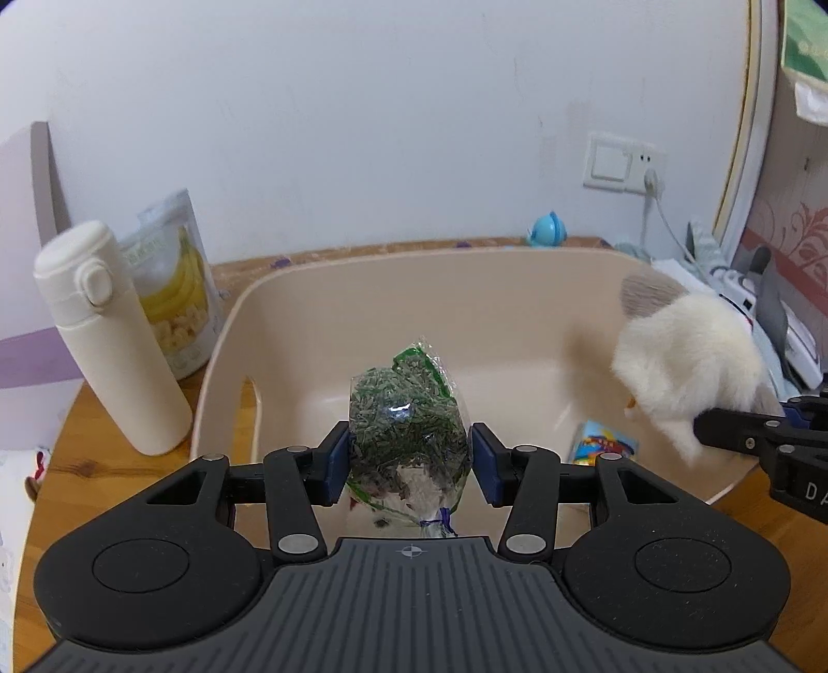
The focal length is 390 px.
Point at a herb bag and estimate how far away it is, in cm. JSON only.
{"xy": [409, 440], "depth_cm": 12.9}
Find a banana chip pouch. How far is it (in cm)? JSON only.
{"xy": [165, 253], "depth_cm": 28.1}
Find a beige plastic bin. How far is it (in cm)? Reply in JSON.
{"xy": [524, 328], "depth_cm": 30.3}
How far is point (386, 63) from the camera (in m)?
0.378
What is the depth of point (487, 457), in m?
0.112
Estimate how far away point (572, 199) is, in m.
0.538
